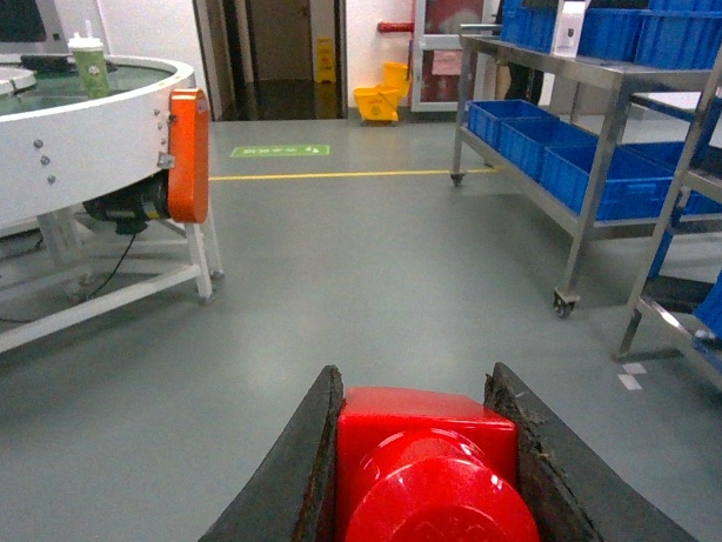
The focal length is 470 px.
Query: For the log: distance between the red block located at (x=425, y=461) and the steel shelf located at (x=600, y=160) in metres?
Result: 1.69
Query: the surface at (x=602, y=387) further from lens than the red block located at (x=425, y=461)
(yes/no)
Result: yes
Query: The surface at (x=657, y=232) is how far from the camera in metres?
Result: 1.39
Query: How far does the surface at (x=675, y=334) sit from the surface at (x=532, y=405) in metres?
Result: 1.56
Query: The surface at (x=657, y=232) to the surface at (x=709, y=159), how far in metres?
Result: 0.23
Query: Let me know the depth of the steel shelf located at (x=600, y=160). Give it in metres.
Result: 1.53
Query: How far off is the surface at (x=634, y=54) from whoever took this picture in metres?
Result: 1.78
